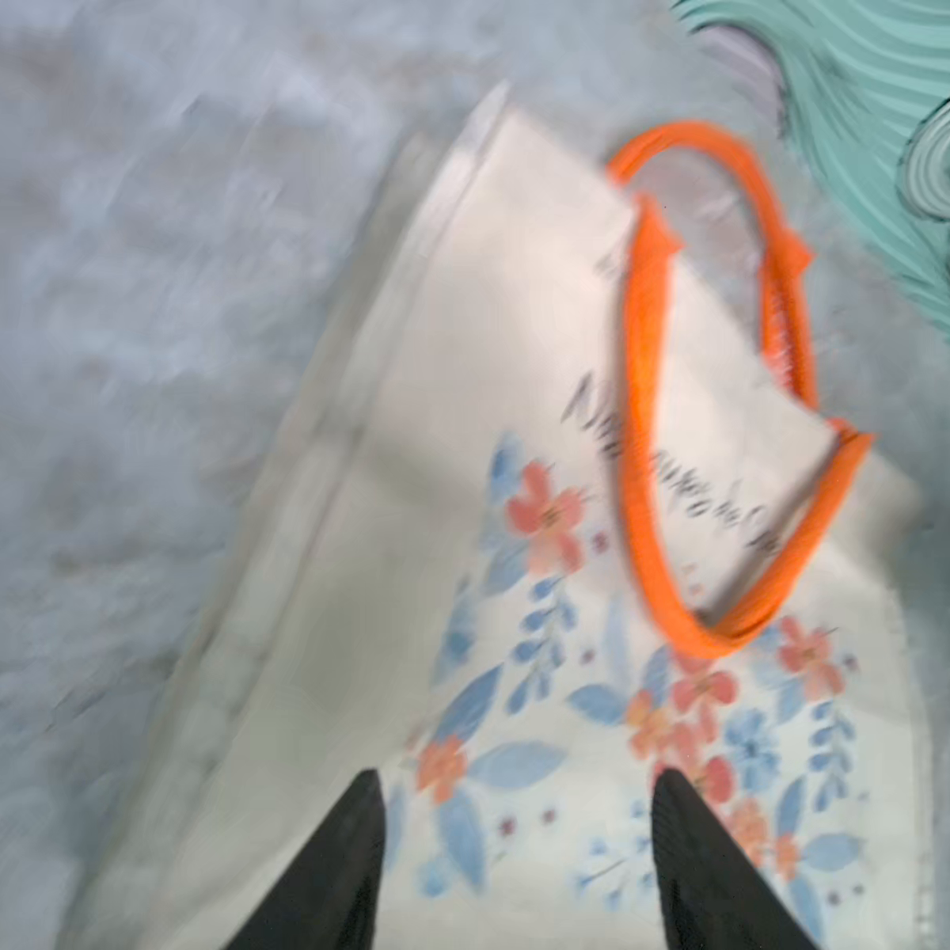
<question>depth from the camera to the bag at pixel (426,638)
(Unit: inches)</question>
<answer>7.0 in</answer>
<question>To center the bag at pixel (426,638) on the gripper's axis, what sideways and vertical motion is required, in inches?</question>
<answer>1.2 in left, 1.4 in down</answer>
